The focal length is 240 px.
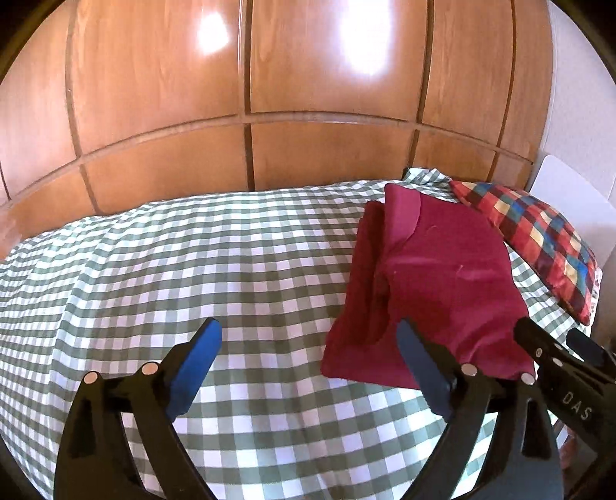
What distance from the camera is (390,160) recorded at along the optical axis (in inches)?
20.36

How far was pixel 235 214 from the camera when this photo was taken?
35.5 cm

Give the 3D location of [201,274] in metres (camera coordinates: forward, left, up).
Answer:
(0.261, 0.125, -0.018)

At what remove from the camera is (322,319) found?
23.2 cm

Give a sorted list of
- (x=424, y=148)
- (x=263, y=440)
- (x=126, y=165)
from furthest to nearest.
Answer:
(x=424, y=148), (x=126, y=165), (x=263, y=440)

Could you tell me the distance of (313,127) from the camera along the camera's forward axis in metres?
0.425

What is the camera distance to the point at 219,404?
16.1cm

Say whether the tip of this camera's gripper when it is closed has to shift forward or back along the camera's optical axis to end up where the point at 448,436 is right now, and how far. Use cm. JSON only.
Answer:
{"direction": "back", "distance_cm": 9.1}

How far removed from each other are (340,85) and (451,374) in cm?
49.2

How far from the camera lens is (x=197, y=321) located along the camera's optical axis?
214 millimetres

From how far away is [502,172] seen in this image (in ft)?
2.084

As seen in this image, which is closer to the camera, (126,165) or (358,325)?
(358,325)

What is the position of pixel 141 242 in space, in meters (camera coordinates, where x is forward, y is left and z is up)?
(0.296, 0.252, 0.026)

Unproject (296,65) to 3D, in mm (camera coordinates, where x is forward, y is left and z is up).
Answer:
(329, 20, 357)

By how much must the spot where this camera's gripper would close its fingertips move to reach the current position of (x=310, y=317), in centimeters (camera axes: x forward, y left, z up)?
(10.3, -0.3, -2.4)

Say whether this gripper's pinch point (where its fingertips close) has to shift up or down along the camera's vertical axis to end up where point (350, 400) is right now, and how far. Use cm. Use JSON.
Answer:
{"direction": "down", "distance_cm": 8.6}

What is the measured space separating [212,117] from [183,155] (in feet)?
0.309

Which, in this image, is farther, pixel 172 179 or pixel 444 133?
pixel 444 133

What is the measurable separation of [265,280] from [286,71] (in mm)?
376

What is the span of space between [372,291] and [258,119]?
37.2cm

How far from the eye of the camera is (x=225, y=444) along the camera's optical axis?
5.33 inches

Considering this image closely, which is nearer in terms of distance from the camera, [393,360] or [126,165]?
[393,360]

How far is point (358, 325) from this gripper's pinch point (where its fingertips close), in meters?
0.089

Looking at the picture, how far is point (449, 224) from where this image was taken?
266mm

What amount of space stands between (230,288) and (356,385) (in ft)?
0.539

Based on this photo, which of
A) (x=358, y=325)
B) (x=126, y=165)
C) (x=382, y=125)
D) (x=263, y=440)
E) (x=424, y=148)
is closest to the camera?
(x=263, y=440)

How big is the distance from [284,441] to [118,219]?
0.444 meters
